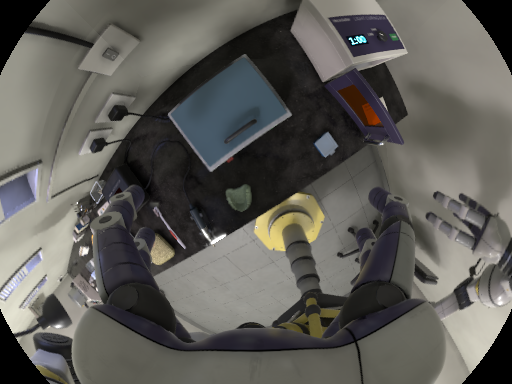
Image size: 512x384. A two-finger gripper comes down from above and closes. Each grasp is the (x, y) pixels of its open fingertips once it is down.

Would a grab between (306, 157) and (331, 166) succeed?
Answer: No

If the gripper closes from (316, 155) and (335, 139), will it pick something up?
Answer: Yes

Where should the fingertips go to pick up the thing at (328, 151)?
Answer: [[316, 134], [331, 153]]

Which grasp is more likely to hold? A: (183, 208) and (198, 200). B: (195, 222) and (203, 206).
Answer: B

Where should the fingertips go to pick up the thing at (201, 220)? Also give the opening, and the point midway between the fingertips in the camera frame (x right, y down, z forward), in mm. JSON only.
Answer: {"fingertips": [[195, 224], [210, 217]], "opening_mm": 61, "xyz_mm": [-165, 92, 507]}

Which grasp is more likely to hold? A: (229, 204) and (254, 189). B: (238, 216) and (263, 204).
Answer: A

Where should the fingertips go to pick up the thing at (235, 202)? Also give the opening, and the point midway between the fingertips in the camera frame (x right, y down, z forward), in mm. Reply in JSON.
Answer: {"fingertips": [[227, 201], [254, 192]], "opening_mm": 84, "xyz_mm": [-44, 15, 480]}

